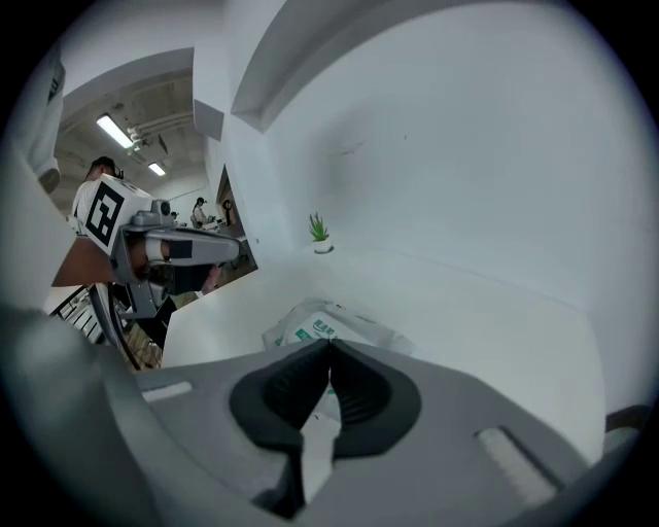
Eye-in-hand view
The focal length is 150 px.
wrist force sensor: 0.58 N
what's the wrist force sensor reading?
0.58 N
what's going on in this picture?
a gripper with black fingers is held over a white surface with a white and green plastic pack and a small potted plant on it, while a person with another gripper device is off to the left.
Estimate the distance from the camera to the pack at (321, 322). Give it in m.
About 0.20 m.
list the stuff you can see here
a white and green plastic pack, a small potted plant, a white table, a black-fingered gripper, another gripper device with a black and white marker, some people and ceiling lights.
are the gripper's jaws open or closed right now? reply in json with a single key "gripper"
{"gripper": "closed"}
